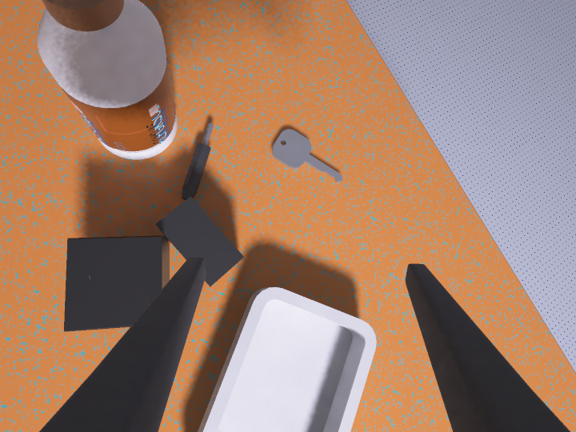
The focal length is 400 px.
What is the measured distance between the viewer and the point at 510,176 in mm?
1063

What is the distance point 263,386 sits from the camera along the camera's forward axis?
26.2 centimetres

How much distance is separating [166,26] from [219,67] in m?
0.049

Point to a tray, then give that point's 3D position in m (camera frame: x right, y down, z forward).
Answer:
[291, 368], at (0.002, 0.102, 0.268)

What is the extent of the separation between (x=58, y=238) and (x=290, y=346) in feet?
0.546

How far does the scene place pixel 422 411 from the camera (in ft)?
0.930

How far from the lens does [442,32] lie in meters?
1.103

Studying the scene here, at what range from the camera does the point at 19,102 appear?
10.51 inches

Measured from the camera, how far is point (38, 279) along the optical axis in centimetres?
25.0

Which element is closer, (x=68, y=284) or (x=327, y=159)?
(x=68, y=284)

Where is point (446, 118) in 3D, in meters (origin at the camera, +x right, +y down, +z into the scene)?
(0.417, -0.256, 1.055)

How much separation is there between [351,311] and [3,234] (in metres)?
0.233

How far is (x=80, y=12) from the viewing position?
0.148 metres

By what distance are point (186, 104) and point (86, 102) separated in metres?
0.102

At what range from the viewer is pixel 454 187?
12.62 inches

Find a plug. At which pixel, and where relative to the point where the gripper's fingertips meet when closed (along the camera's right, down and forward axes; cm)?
[197,166], offset (-6.8, -5.4, 12.4)

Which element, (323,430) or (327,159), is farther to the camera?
(327,159)

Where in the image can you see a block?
(200, 239)

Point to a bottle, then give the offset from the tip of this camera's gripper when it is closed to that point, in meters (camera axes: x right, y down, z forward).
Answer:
(112, 71), offset (-0.084, -0.084, 0.029)

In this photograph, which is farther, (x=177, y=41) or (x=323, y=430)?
(x=177, y=41)

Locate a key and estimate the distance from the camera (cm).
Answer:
[299,154], 29.6 cm

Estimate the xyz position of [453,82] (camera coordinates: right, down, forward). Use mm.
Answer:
(446, -362, 1081)
